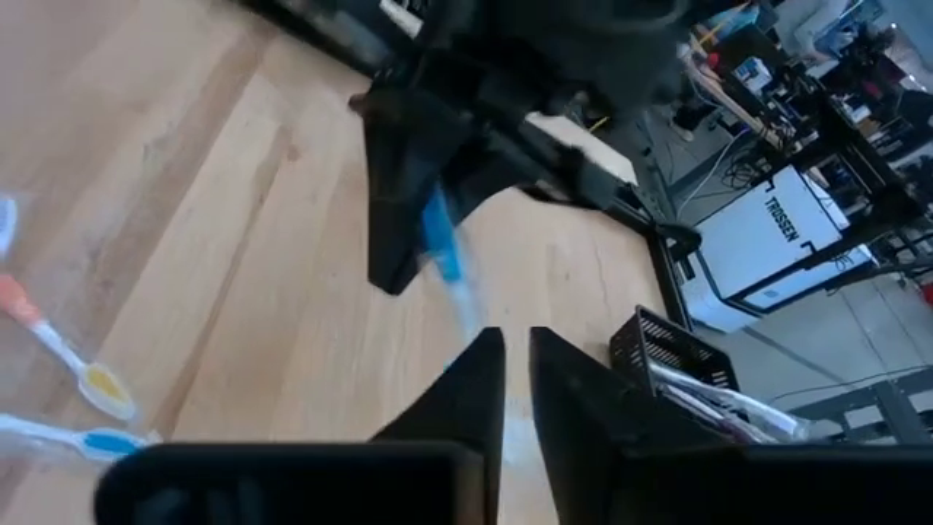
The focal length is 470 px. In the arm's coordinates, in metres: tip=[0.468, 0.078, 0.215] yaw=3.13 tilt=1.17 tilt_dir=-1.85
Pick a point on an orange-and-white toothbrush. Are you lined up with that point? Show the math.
Orange-and-white toothbrush: pixel (102, 388)
Spot straight below the gripper: below the picture
Error right in the picture ≈ -0.100 m
Error up in the picture ≈ 0.050 m
Picture right, in the arm's axes = (cos(yaw), sin(yaw)) = (cos(3.13), sin(3.13)) = (-1.000, 0.012)
Picture up, in the arm's axes = (-sin(yaw), cos(yaw)) = (-0.012, -1.000)
Move = error right × picture right + error up × picture up = -0.100 × (-1.000, 0.012) + 0.050 × (-0.012, -1.000) = (0.099, -0.051) m
Target = tip + move = (0.468, 0.078) + (0.099, -0.051) = (0.567, 0.027) m
Length of the move = √(0.099² + (-0.051)²) = 0.111 m
Lined up (within 0.02 m)? 0.111 ≥ 0.02, so no
